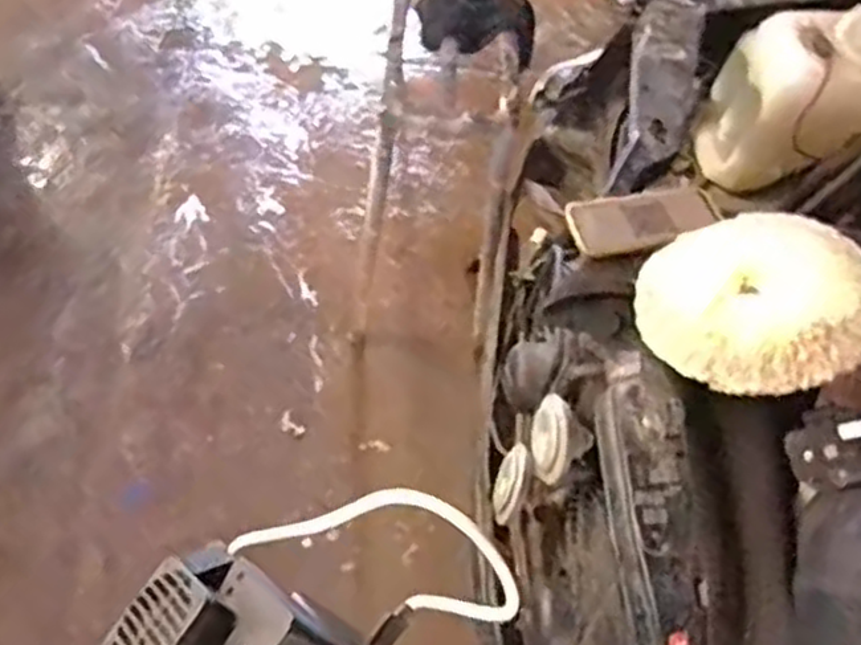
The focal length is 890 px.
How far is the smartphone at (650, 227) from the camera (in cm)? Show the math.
Edges: (569, 233), (714, 211)
Real size across the view ≈ 17.0 cm
Size in pixels = √((714 - 569)² + (233 - 211)²) = 147 px
Depth = focal length · real size / size in pixels = 890 · 17.0 / 147 = 102.9 cm
